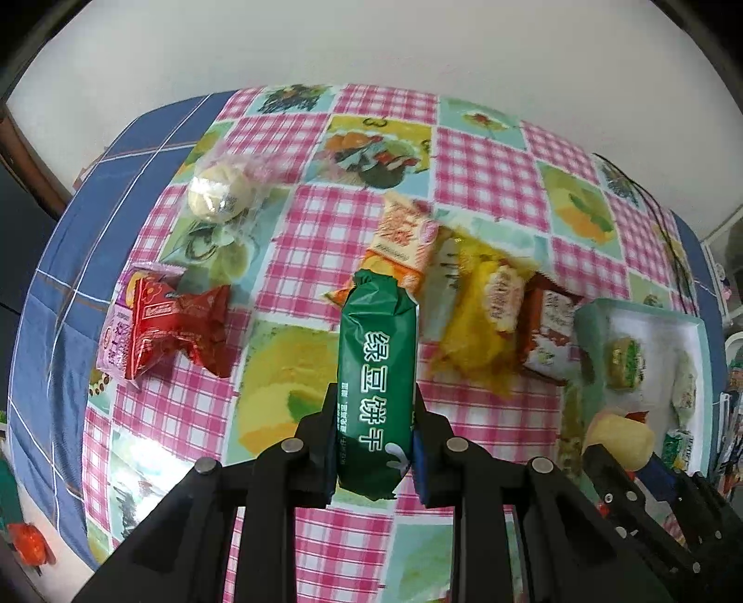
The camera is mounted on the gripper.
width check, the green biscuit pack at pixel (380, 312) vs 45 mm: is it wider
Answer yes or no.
no
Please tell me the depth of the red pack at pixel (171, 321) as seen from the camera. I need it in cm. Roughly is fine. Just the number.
14
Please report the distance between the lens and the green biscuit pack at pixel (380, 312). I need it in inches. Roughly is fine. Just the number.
3
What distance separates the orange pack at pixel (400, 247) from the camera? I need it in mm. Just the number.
178
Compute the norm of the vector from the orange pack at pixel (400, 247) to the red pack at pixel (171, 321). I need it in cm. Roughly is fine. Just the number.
15
